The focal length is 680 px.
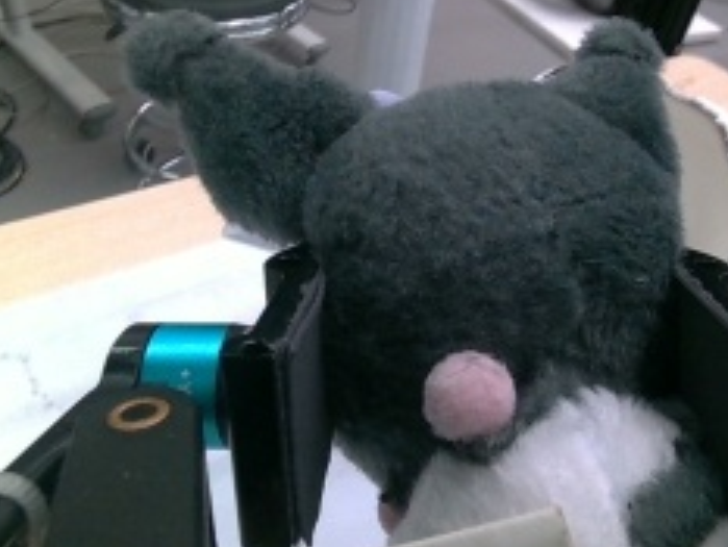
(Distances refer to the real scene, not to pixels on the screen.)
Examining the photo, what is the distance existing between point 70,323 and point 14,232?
9.4 centimetres

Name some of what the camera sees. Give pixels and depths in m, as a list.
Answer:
- grey plush toy (498, 264): 0.078 m

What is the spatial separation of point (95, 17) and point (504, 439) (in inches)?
79.43

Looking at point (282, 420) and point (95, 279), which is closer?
point (282, 420)

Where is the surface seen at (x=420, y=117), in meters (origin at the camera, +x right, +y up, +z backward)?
(0.007, 0.020, -0.088)

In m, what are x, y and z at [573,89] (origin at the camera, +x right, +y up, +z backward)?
(0.033, 0.029, -0.103)

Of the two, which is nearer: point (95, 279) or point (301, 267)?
point (301, 267)

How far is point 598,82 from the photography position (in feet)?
0.338

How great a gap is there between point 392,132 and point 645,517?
55 mm

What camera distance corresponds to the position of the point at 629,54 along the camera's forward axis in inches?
4.45

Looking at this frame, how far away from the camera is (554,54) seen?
6.473 feet

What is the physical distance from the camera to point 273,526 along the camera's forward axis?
0.077 m

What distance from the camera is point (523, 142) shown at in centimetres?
8.3

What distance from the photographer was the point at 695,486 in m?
0.075

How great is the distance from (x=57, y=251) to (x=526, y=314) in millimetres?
346

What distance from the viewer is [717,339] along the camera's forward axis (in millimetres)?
76

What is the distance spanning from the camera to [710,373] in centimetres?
7.7

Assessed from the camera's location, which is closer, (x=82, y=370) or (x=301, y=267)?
(x=301, y=267)
